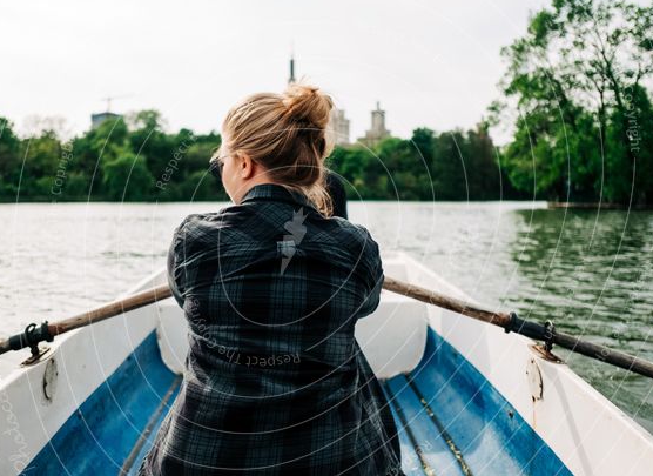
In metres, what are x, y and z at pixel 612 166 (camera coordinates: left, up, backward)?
(-12.81, 3.18, -28.35)

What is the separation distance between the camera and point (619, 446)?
222cm

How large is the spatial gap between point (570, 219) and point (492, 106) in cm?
1563

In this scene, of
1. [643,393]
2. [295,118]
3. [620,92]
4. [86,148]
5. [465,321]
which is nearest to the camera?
[295,118]

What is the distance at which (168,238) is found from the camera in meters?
22.1

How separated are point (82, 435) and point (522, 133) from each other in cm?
2661

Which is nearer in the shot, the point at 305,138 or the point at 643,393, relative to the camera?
the point at 305,138

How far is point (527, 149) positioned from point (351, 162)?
24.9 metres

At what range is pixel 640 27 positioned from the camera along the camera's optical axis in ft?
32.7

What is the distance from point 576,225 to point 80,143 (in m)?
22.0

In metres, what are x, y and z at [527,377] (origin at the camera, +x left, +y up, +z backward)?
(-1.01, -0.70, -3.07)

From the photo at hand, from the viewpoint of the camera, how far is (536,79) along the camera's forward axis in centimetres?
2195

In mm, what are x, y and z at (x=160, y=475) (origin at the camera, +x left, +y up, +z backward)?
(430, -614, -1521)

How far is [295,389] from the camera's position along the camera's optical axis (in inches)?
56.5

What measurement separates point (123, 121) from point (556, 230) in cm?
1926

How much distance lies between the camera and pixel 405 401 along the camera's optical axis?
435 cm

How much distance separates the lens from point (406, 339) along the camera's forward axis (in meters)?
4.96

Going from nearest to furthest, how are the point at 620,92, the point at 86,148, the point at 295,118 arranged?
the point at 295,118 → the point at 86,148 → the point at 620,92

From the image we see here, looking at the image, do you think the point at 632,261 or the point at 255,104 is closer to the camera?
the point at 255,104

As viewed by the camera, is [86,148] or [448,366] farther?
[86,148]

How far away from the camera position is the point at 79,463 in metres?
2.86

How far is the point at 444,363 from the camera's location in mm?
4525

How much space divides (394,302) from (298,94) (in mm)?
3648
